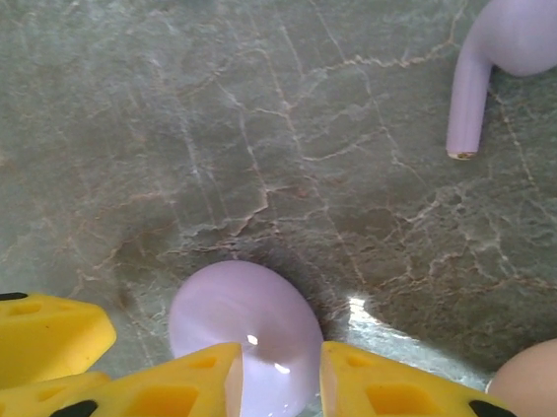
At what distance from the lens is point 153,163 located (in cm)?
12.8

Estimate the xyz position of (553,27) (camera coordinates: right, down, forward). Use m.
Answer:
(0.044, -0.029, 0.062)

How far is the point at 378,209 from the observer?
9.4cm

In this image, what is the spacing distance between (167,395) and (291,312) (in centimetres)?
3.9

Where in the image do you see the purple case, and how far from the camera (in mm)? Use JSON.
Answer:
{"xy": [246, 329], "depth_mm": 100}

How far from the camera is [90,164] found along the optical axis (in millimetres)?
144

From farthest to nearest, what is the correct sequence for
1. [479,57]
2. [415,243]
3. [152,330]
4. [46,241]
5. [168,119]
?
[46,241], [152,330], [168,119], [415,243], [479,57]

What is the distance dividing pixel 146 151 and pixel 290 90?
57mm

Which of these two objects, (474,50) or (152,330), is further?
(152,330)

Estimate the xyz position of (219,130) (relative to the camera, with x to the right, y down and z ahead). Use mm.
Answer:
(-17, -22, 111)

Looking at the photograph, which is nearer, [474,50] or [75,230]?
[474,50]

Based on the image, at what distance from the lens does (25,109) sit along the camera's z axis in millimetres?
156

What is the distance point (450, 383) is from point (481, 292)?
2.8 cm

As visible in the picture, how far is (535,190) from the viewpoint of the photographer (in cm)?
7.7

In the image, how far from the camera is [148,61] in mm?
118

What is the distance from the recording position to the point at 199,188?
121mm

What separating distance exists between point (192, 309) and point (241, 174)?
4.1 centimetres

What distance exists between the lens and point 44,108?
150mm

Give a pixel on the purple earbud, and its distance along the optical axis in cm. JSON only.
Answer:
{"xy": [513, 39], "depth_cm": 6.4}
